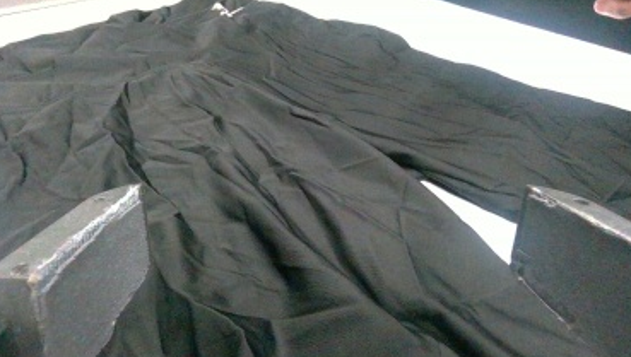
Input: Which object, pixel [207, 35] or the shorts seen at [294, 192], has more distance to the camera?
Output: I'd go with pixel [207, 35].
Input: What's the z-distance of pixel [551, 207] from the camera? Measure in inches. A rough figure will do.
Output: Approximately 3 in.
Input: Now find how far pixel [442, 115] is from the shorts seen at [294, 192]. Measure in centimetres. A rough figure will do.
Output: It comes to 15 cm.
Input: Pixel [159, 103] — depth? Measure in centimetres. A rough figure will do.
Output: Pixel [159, 103] sits about 25 cm away.
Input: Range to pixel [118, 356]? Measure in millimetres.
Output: Somewhere near 134 mm.
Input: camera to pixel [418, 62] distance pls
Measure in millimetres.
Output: Its depth is about 355 mm.
